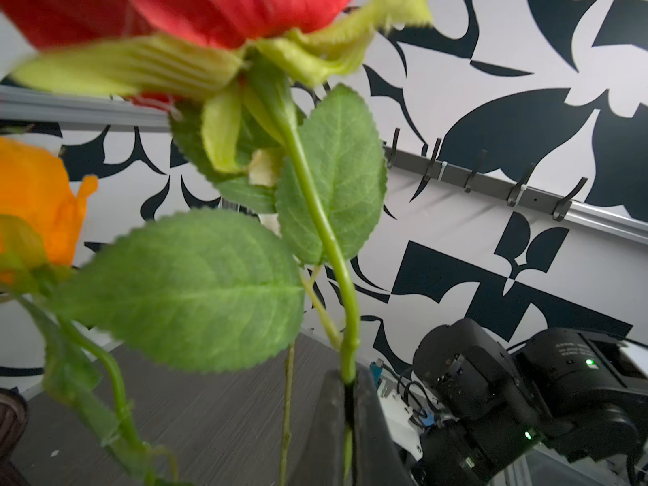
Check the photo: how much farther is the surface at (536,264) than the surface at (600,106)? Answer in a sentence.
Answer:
My estimate is 10.5cm.
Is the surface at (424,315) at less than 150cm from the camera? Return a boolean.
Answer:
True
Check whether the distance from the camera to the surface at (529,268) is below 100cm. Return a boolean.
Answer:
True
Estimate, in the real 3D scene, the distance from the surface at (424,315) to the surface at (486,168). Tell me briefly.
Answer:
~33.2cm
